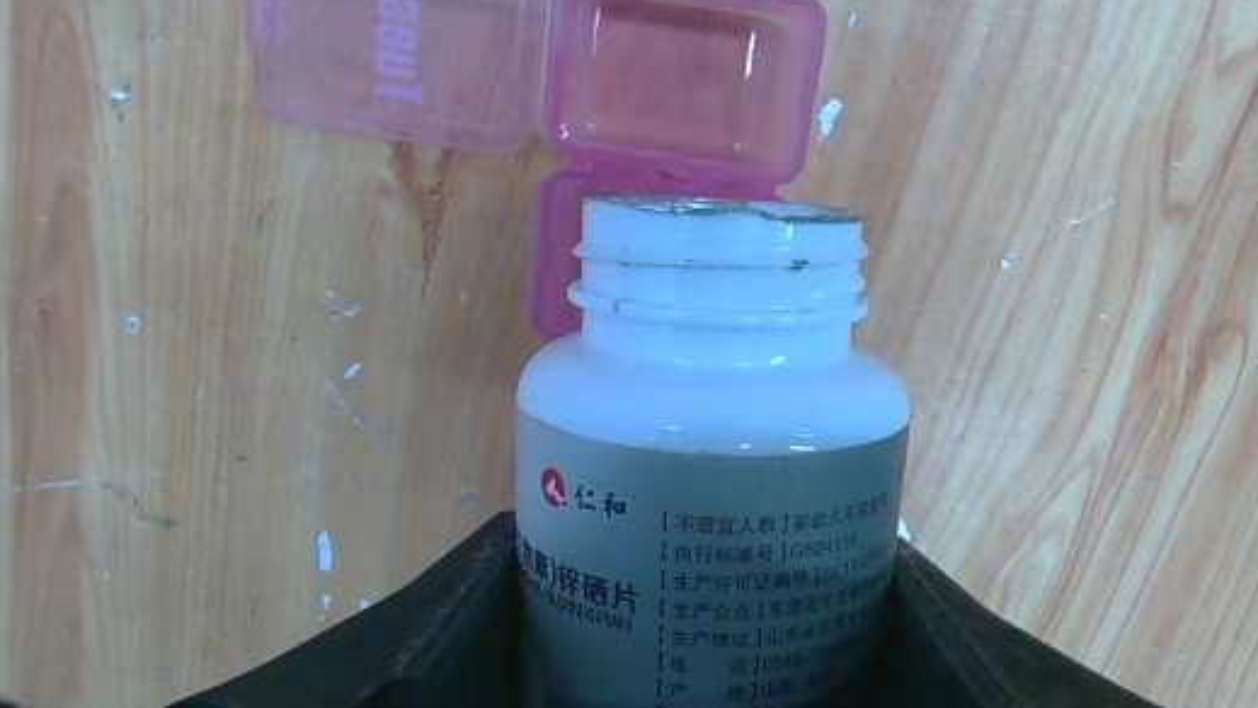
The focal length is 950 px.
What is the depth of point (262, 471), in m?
0.180
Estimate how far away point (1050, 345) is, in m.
0.172
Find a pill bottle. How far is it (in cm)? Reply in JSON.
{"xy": [711, 444], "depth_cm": 10.1}
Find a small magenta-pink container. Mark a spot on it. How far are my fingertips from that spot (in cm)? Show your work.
Where the fingertips would meet: at (703, 541), depth: about 14.9 cm
Small magenta-pink container: at (670, 86), depth: about 15.6 cm
Ahead = object depth - fingertip depth = 15.6 - 14.9 = 0.7 cm
Right of the fingertips: about -0.6 cm
Down from the fingertips: about -7.4 cm
Straight-line distance = sqrt(ahead^2 + right^2 + down^2) = sqrt(0.7^2 + (-0.6)^2 + (-7.4)^2) = 7.5 cm
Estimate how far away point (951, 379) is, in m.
0.174
